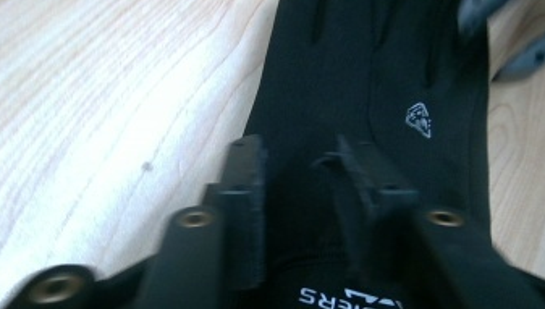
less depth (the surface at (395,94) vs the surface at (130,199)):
The surface at (130,199)
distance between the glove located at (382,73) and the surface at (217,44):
76 mm
